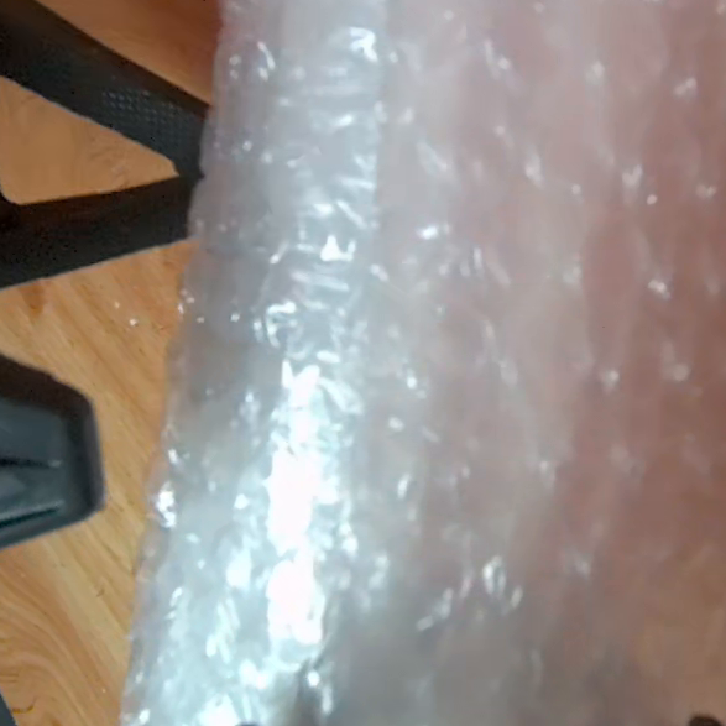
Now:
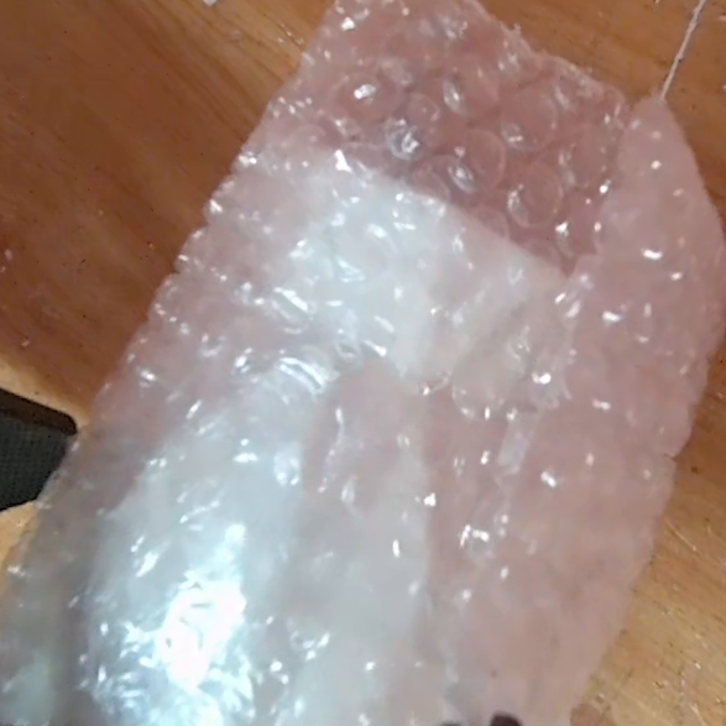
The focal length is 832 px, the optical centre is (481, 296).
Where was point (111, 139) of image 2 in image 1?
out of view
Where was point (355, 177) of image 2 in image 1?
out of view
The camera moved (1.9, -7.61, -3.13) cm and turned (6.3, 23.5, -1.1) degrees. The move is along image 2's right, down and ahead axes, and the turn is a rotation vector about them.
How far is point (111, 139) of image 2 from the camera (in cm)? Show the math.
Same point in image 1: out of view, so can't triangulate
Estimated depth ≈ 22.6 cm
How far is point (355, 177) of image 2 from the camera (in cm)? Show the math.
Same point in image 1: out of view, so can't triangulate
Estimated depth ≈ 14.5 cm
